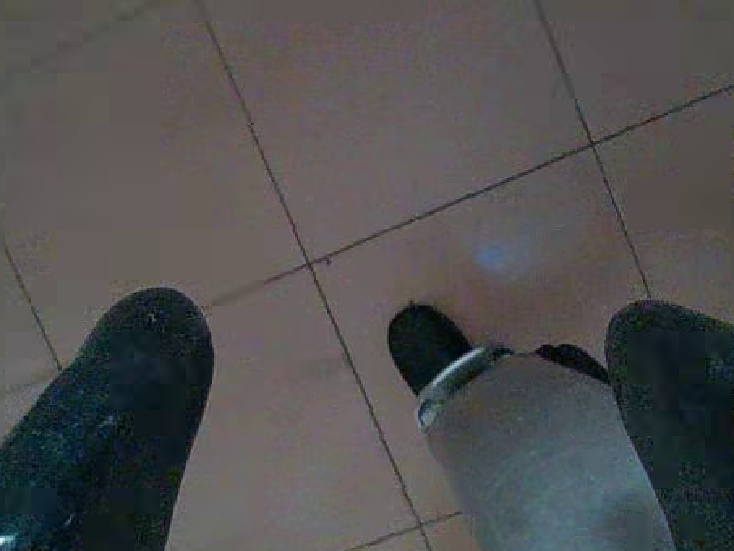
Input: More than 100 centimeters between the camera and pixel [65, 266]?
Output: Nope
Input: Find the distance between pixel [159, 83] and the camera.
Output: Depth: 64.5 centimeters.
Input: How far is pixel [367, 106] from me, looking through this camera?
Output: About 62.7 centimeters.
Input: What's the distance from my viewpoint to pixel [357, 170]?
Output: The depth is 63.4 centimeters.
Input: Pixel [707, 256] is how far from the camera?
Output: About 60.4 centimeters from the camera.
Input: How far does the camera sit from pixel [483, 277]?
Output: 63.0 centimeters from the camera.
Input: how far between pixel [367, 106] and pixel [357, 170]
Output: 6.1 centimeters or so.
